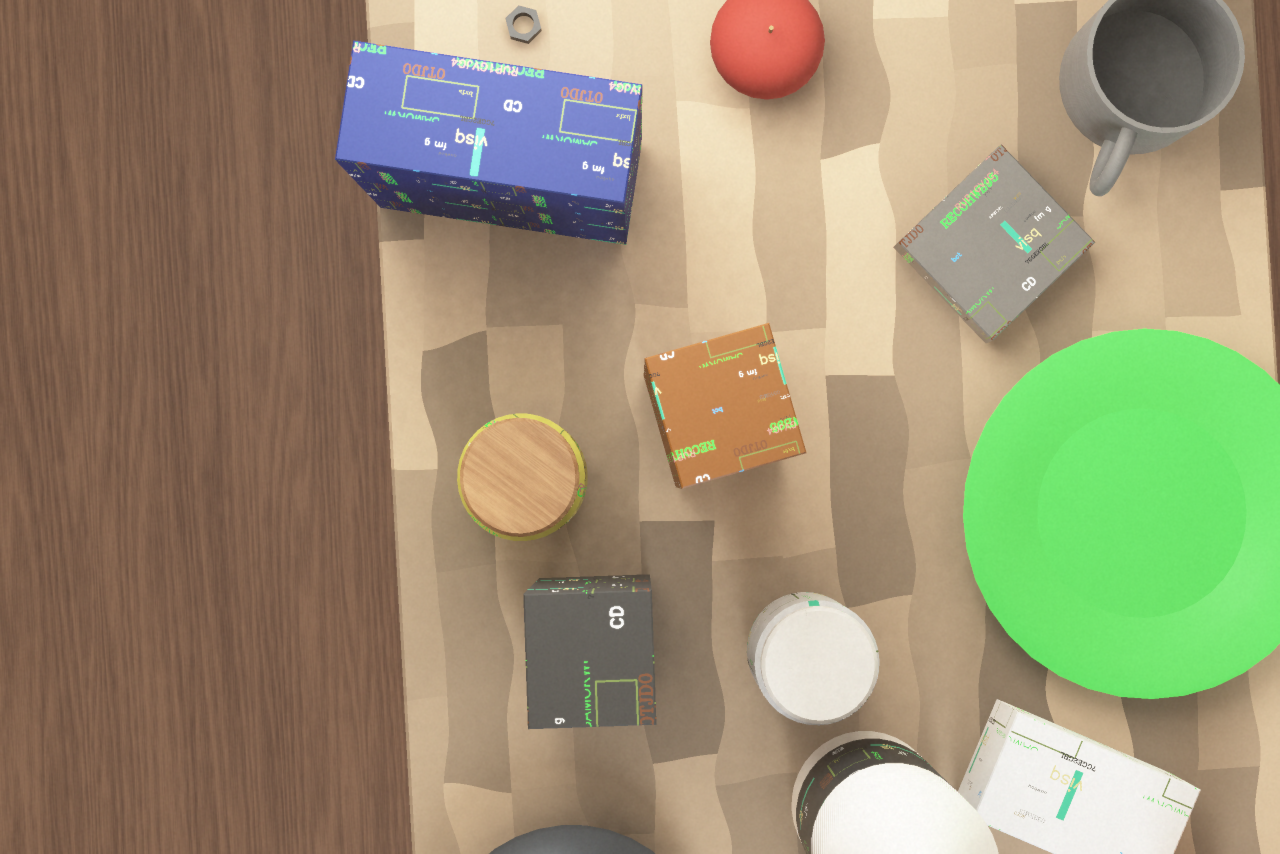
depth from camera for the jar at (522, 477)
Give it in m.
1.27 m.

depth from camera for pixel (1050, 578)
Give it in m.
1.37 m.

depth from camera for pixel (1111, 43)
Give it in m.
1.38 m.

depth from camera for pixel (1107, 20)
Give it in m.
1.38 m.

depth from camera for the mug at (1148, 76)
Give it in m.
1.38 m.

depth from camera for the box at (723, 406)
Give it in m.
1.17 m.

